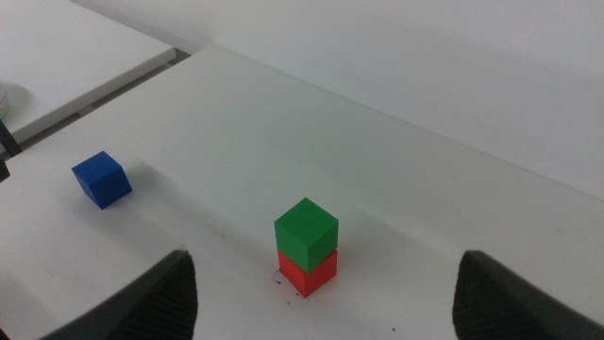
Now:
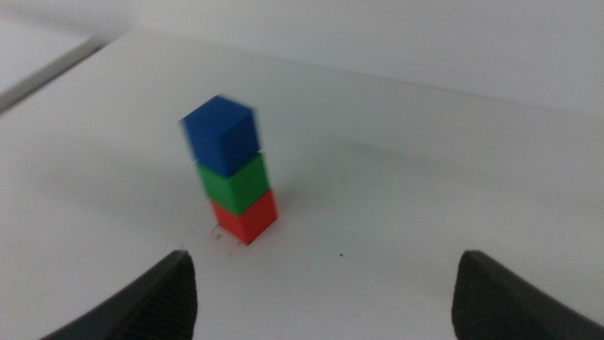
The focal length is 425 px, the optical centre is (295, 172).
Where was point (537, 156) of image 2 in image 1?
[600, 261]
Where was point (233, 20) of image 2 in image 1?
[318, 56]
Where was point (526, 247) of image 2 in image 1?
out of view
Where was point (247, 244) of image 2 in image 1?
[305, 296]
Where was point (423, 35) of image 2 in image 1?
[507, 114]
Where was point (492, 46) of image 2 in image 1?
[575, 140]
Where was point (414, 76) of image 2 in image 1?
[488, 148]
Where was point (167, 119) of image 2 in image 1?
[242, 146]
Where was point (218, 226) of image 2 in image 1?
[278, 271]
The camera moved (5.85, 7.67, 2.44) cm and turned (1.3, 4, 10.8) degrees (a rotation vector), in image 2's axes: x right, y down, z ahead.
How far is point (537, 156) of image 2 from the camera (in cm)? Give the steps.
In image 1: (600, 261)
Lens distortion: small
With the camera's turn undone = (600, 261) rotated by (-1.3, -4, -10.8) degrees = (570, 213)
Disparity in y = 213 - 156 = 57 px
Pixels from centre = 213 - 172 = 41 px
Depth = (focal length · move down - pixels from centre · move ahead) / disparity = (425 · 7.67 - 41 · 2.44) / 57 = (3259.75 - 100.04) / 57 = 3159.71 / 57 = 55.4 cm
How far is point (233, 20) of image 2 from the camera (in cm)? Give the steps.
In image 1: (318, 56)
Lens distortion: small
With the camera's turn undone = (318, 56) rotated by (-1.3, -4, -10.8) degrees = (267, 67)
Disparity in y = 67 - 20 = 47 px
Pixels from centre = 67 - 172 = -105 px
Depth = (focal length · move down - pixels from centre · move ahead) / disparity = (425 · 7.67 - (-105) · 2.44) / 47 = (3259.75 - (-256.2)) / 47 = 3515.95 / 47 = 74.8 cm
